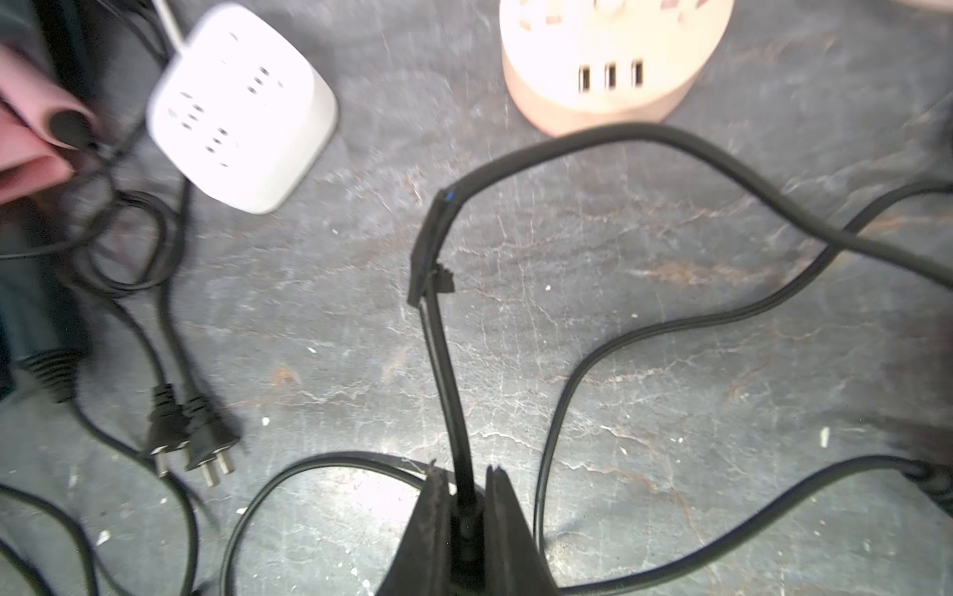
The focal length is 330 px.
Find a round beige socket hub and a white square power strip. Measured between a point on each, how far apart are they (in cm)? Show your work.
Round beige socket hub: pixel (600, 60), depth ≈ 16.2 cm
White square power strip: pixel (242, 106), depth ≈ 19.8 cm
Offset in the image plane ≈ 19.9 cm
Depth offset = 19.8 - 16.2 = 3.6 cm
Straight-line distance = √(offset in the image plane² + depth offset²) = √(19.9² + 3.6²) = 20.2 cm
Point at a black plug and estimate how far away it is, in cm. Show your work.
Position in the image: (167, 437)
Opposite edges: (161, 477), (173, 392)
Apparent size = √((173 - 161)² + (477 - 392)²) = 86 px
Actual size ≈ 5.3 cm
Depth = focal length · actual size / apparent size = 330 · 5.3 / 86 = 20.3 cm
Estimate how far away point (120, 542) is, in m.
0.227
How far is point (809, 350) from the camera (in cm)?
16.1
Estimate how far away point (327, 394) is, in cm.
20.7
